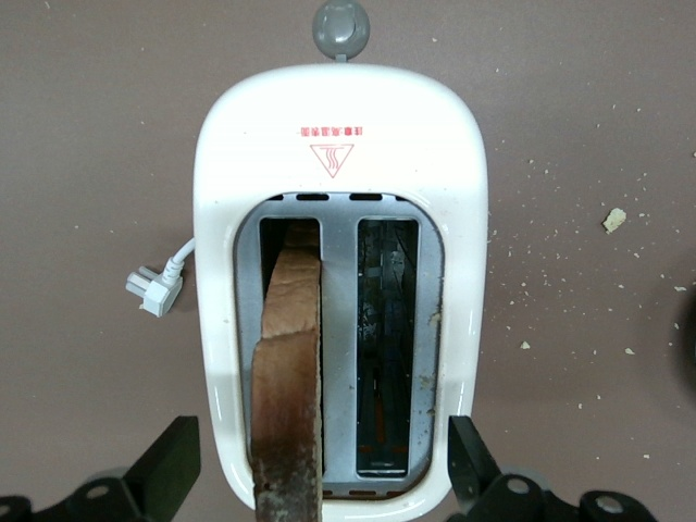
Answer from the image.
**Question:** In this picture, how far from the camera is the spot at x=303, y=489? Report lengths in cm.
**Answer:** 12.3

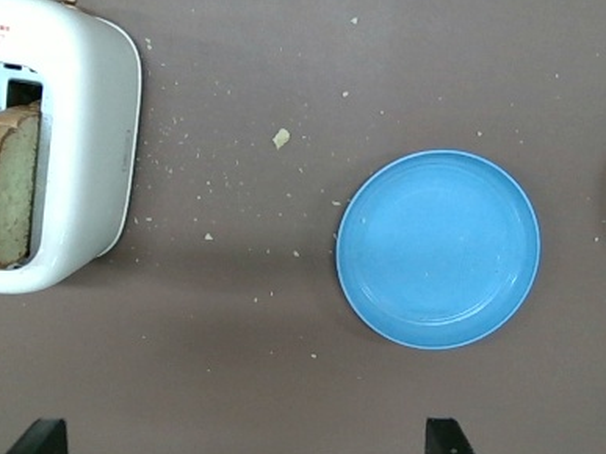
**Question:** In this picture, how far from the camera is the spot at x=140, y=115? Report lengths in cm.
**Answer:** 58.5

